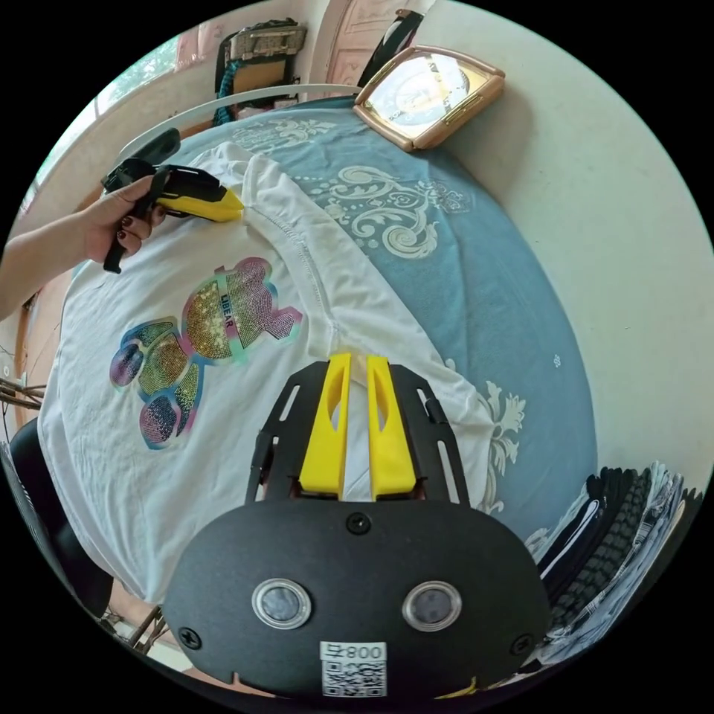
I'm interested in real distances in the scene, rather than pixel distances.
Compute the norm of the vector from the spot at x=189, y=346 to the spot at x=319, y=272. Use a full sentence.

The distance from the spot at x=189, y=346 to the spot at x=319, y=272 is 194 mm.

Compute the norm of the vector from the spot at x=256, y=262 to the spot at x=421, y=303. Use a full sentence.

The distance from the spot at x=256, y=262 to the spot at x=421, y=303 is 235 mm.

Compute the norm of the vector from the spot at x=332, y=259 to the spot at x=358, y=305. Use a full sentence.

The distance from the spot at x=332, y=259 to the spot at x=358, y=305 is 78 mm.

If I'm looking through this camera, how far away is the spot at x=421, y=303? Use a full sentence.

The distance between the lens and the spot at x=421, y=303 is 276 mm.

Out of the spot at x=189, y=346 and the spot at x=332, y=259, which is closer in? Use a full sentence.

Looking at the spot at x=189, y=346 and the spot at x=332, y=259, the camera sits closer to the spot at x=189, y=346.

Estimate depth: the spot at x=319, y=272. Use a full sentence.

In camera coordinates, the spot at x=319, y=272 has a depth of 257 mm.

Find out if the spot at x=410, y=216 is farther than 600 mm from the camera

no

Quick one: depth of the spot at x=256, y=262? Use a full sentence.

Relative to the camera, the spot at x=256, y=262 sits at a depth of 243 mm.

